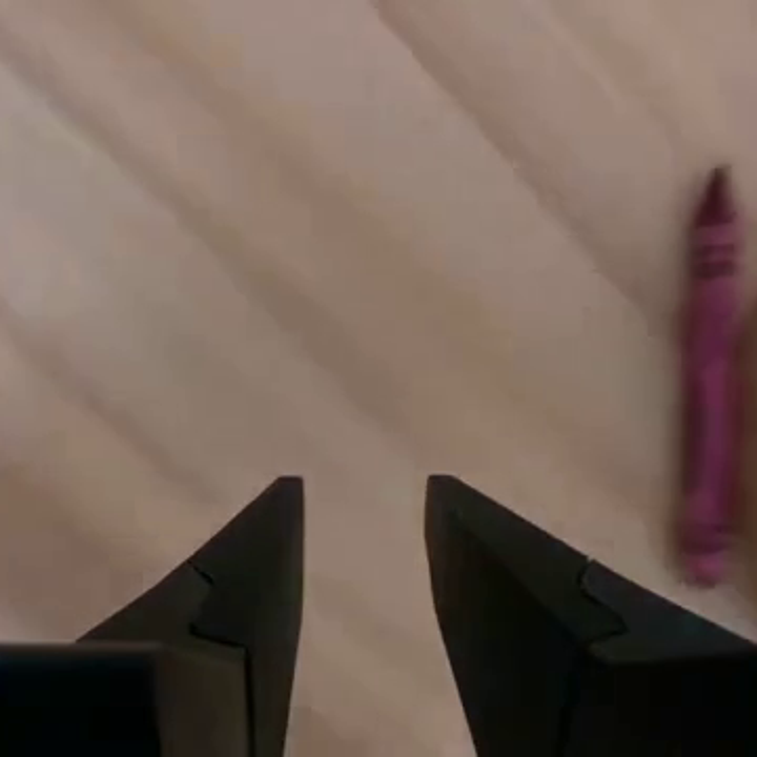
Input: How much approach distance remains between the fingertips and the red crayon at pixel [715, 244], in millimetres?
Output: 53 millimetres
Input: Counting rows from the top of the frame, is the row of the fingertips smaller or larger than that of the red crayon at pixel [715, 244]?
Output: larger
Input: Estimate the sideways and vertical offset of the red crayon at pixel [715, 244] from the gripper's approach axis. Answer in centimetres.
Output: 7.9 centimetres to the right / 3.2 centimetres up
